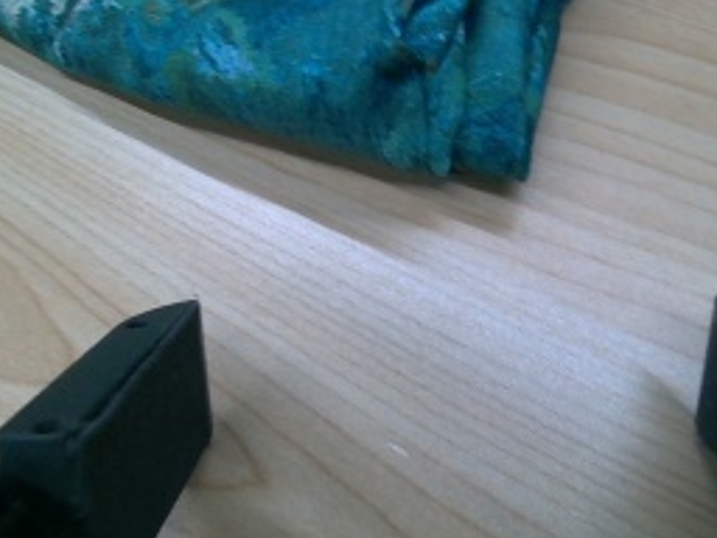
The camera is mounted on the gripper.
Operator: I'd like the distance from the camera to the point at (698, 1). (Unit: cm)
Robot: approx. 15.1 cm
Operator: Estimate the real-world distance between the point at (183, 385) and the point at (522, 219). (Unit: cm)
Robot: approx. 7.3 cm
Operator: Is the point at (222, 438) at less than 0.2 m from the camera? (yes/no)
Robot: yes
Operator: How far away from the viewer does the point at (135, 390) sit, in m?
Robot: approx. 0.068 m
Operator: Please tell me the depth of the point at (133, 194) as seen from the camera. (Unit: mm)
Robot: approx. 130 mm
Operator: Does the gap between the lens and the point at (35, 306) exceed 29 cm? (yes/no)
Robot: no
